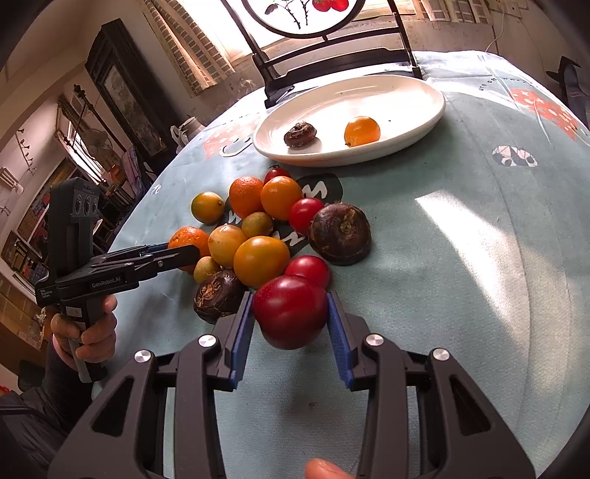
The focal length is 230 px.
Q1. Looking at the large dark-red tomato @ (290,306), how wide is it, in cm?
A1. Roughly 3.6 cm.

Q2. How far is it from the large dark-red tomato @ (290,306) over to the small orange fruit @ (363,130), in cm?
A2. ~17.2 cm

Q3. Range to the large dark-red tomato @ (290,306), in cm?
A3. 10.2 cm.

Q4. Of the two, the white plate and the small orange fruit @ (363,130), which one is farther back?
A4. The white plate is more distant.

